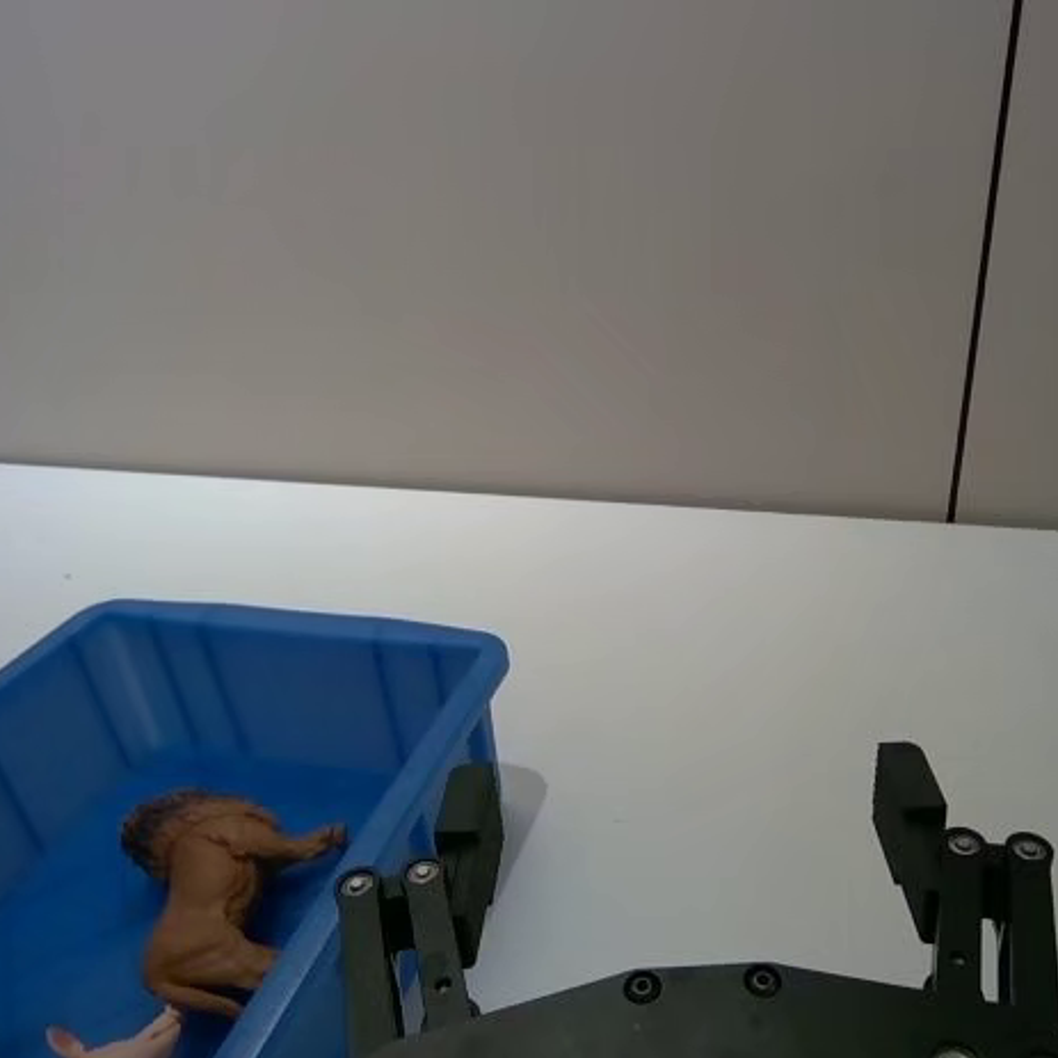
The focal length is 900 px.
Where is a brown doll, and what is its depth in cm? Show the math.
Location: (204, 844)
Edge pixels: (188, 1007), (243, 800)
Apparent size = sqrt((243 - 188)**2 + (1007 - 800)**2) = 214 px
Real size ~ 6.7 cm
Distance from the camera = focal length * real size / apparent size = 900 * 6.7 / 214 = 28.2 cm
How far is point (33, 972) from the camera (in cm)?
28.7
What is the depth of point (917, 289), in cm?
48.3
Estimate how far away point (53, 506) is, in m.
0.582
